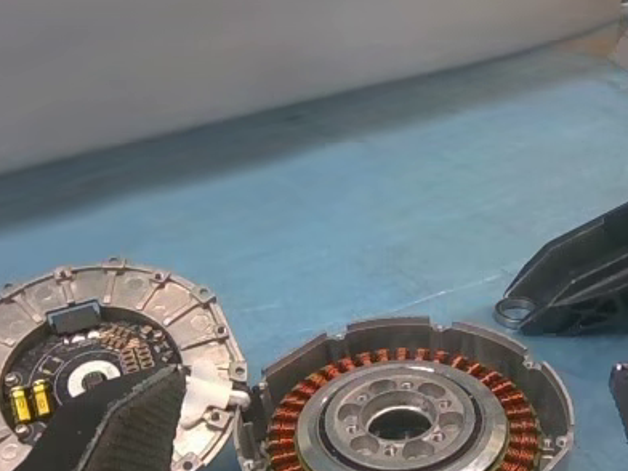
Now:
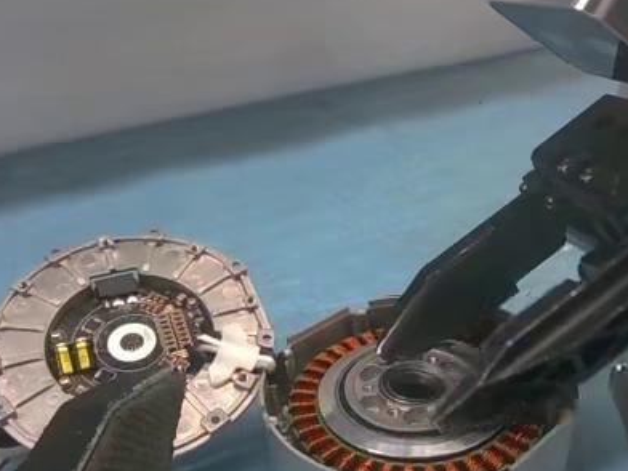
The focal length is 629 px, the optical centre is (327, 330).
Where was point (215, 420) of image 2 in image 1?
[187, 466]
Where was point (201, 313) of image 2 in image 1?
[168, 346]
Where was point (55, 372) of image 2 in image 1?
[10, 420]
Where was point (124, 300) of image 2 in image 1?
[84, 335]
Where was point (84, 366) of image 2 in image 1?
[42, 411]
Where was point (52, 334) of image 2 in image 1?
[6, 377]
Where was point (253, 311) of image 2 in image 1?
[224, 342]
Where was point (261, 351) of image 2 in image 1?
[234, 386]
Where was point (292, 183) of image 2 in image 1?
[264, 202]
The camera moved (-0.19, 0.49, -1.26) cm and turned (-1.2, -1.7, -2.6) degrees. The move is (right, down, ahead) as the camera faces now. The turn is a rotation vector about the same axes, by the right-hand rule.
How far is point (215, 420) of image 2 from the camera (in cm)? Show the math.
Match in image 1: (187, 466)
Lens distortion: small
Without the rotation = (187, 466) rotated by (1.2, 1.7, 2.6) degrees = (201, 445)
Shift in y = 445 − 420 = 25 px
Pixels from centre = 445 − 330 = 115 px
Depth = (focal length × move down − pixels from centre × move ahead) ÷ shift = (629 × 0.49 − 115 × (-1.26)) ÷ 25 = (308.21 − (-144.9)) ÷ 25 = 453.11 ÷ 25 = 18.1 cm
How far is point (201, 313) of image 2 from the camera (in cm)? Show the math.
Match in image 1: (168, 346)
Lens distortion: small
Without the rotation = (168, 346) rotated by (1.2, 1.7, 2.6) degrees = (187, 326)
Shift in x = 187 − 201 = -14 px
Pixels from centre = 187 − 327 = -140 px
Depth = (focal length × move right − pixels from centre × move ahead) ÷ shift = (629 × (-0.19) − (-140) × (-1.26)) ÷ (-14) = (-119.51 − 176.4) ÷ (-14) = -295.91 ÷ (-14) = 21.1 cm
